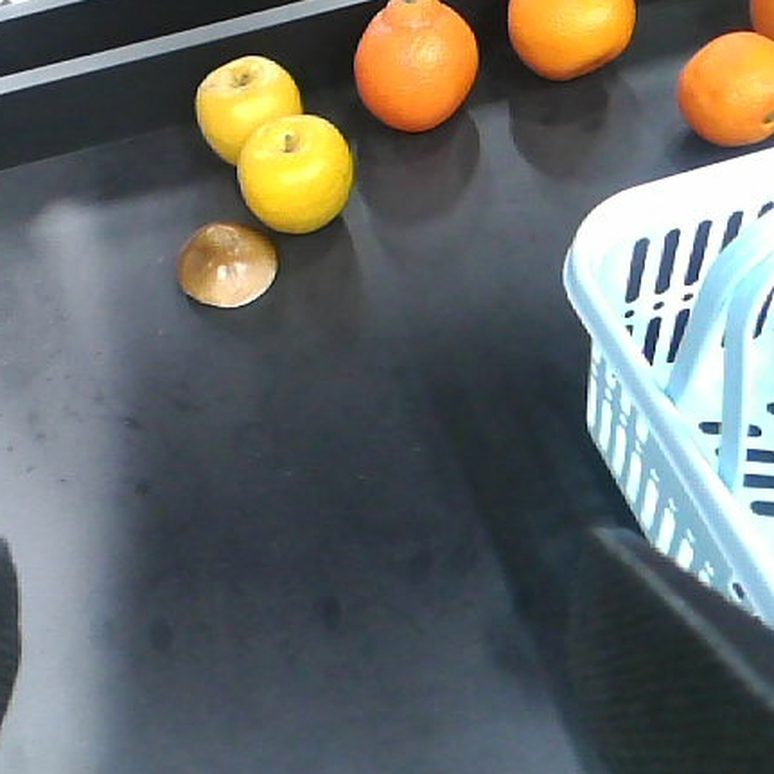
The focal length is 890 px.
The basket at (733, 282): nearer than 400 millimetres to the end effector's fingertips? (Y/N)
Y
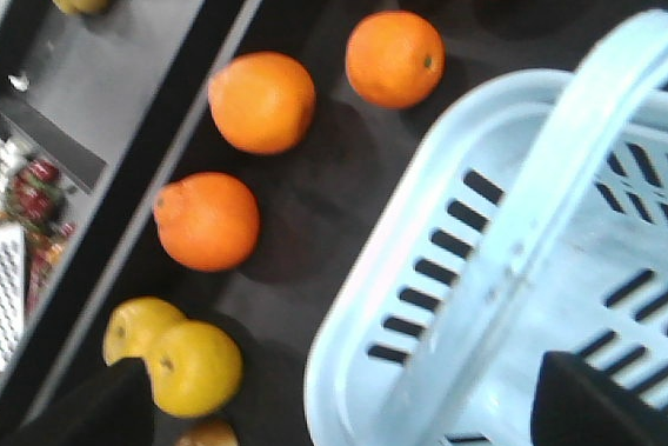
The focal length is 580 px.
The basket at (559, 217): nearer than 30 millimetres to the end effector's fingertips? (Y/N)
N
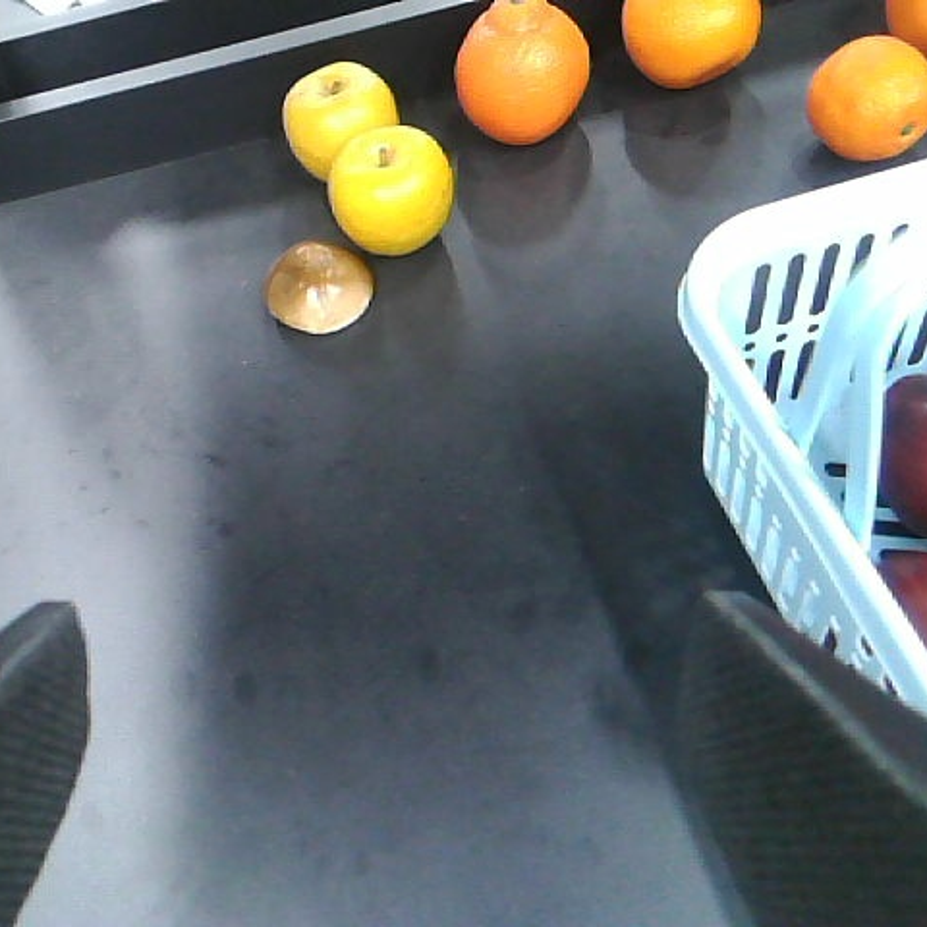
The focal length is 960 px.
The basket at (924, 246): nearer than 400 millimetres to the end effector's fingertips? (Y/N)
Y
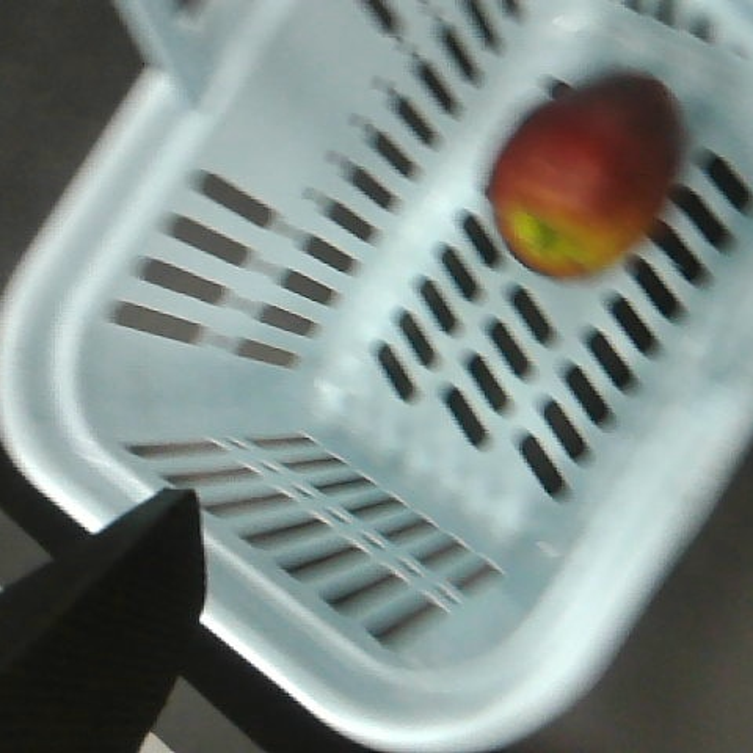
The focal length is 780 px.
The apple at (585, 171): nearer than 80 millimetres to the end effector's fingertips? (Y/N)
N
